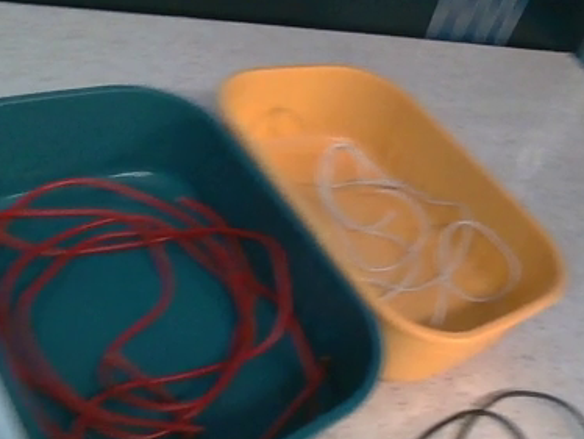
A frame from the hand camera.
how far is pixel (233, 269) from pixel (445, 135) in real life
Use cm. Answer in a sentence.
The real-world distance between pixel (445, 135) and pixel (233, 269) is approximately 18.9 centimeters.

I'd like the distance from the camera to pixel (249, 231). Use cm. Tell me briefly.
Measured from the camera, pixel (249, 231) is 37.3 centimeters away.

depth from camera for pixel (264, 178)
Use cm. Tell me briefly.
Pixel (264, 178) lies at roughly 35.5 centimeters from the camera.

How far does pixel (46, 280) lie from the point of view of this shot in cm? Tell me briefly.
By my estimate, pixel (46, 280) is 34.0 centimeters from the camera.

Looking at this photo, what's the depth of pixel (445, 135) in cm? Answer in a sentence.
From the viewpoint of this photo, pixel (445, 135) is 44.5 centimeters away.

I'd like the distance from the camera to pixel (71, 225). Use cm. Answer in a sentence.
In this image, the depth of pixel (71, 225) is roughly 37.6 centimeters.

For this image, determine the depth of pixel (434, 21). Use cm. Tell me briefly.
Pixel (434, 21) lies at roughly 70.7 centimeters from the camera.

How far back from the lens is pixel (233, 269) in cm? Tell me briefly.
Pixel (233, 269) appears at a camera distance of 37.6 centimeters.

